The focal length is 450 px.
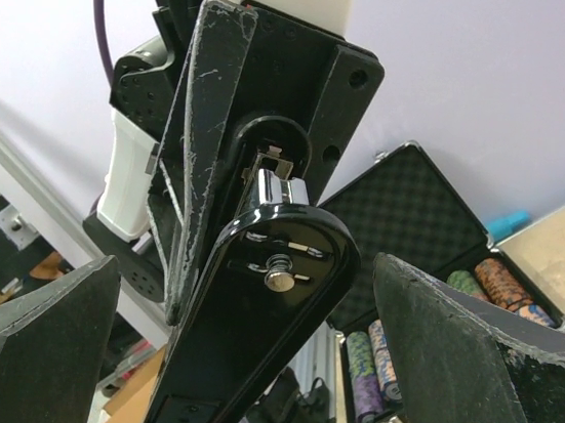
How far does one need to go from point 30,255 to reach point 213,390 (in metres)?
1.300

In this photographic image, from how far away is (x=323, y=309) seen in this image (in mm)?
118

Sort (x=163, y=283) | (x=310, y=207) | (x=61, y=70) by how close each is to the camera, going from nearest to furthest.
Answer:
1. (x=310, y=207)
2. (x=163, y=283)
3. (x=61, y=70)

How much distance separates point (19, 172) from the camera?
839 millimetres

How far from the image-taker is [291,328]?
0.124m

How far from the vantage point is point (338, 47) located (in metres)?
0.180

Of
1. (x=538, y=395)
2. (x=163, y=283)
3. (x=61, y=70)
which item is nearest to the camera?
(x=538, y=395)

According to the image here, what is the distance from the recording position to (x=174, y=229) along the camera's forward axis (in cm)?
18.9

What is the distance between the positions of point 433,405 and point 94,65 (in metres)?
0.816

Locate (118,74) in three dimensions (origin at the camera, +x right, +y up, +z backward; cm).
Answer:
(-11.3, 9.4, -29.7)

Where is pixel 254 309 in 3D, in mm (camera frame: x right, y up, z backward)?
(-8, -27, -120)

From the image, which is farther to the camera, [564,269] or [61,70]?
[61,70]

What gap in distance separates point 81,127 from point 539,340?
86.7 cm

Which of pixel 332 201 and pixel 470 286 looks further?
pixel 332 201

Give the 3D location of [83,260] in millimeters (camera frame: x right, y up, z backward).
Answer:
(-432, -107, -935)

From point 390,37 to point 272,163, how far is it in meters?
0.645

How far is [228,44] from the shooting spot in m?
0.168

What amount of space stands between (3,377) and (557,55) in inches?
32.55

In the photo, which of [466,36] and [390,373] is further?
[466,36]

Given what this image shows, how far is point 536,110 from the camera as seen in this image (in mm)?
737

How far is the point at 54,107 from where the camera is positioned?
2.635 ft

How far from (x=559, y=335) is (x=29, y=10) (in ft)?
2.955

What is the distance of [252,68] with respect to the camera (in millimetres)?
182
